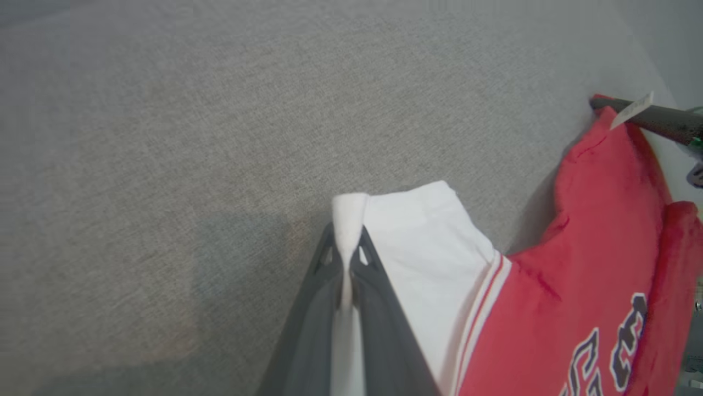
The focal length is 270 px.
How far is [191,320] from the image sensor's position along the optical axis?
93 millimetres

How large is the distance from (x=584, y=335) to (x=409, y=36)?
22.5 centimetres

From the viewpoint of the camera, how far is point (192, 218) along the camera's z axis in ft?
0.332

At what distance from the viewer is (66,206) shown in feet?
0.288

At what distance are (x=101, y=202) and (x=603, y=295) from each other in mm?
283

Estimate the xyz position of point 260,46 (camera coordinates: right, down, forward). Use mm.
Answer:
(-45, -83, 135)

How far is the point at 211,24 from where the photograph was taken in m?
0.129

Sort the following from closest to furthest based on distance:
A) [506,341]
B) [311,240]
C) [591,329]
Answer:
[311,240] → [506,341] → [591,329]

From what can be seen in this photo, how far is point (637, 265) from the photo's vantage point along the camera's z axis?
0.200m

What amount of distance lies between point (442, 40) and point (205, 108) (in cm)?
16.9

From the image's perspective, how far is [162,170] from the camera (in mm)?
102

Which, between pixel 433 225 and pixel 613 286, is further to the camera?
pixel 613 286

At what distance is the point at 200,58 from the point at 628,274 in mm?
311

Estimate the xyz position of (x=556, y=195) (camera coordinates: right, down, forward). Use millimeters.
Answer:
(133, -10, 171)

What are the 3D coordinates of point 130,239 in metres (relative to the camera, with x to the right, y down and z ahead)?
(-0.077, 0.010, 0.092)

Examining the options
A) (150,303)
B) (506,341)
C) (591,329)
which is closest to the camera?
(150,303)

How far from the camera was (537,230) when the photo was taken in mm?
178

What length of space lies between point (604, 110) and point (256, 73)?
0.279 meters

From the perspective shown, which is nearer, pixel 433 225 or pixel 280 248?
pixel 280 248

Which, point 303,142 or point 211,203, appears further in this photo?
point 303,142

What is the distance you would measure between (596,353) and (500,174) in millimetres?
133

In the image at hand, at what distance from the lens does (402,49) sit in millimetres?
173

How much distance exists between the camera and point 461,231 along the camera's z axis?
5.68 inches
